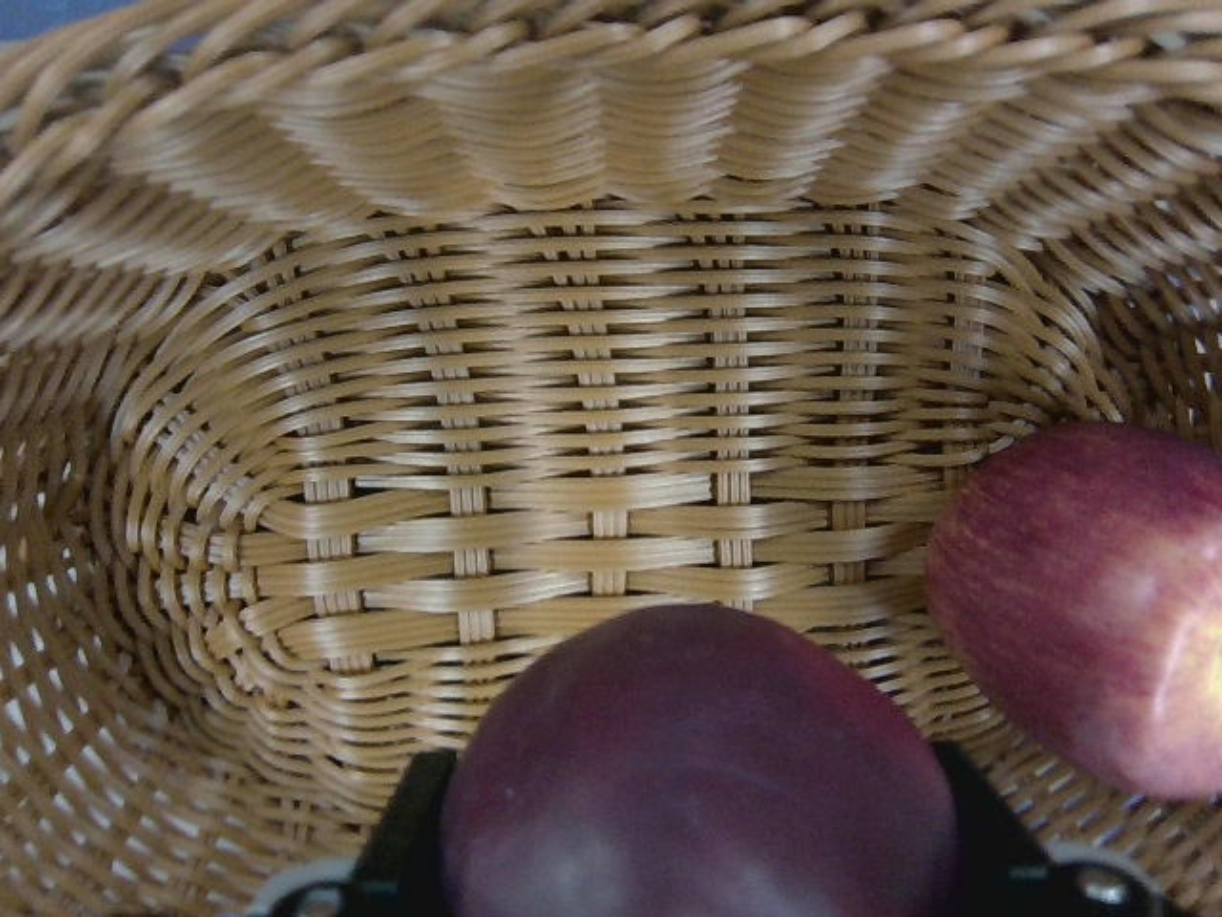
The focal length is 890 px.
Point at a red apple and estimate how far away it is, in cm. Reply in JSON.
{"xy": [1075, 568], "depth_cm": 17.7}
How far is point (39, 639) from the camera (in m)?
0.201
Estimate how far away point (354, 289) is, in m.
0.199
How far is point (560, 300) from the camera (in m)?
0.203
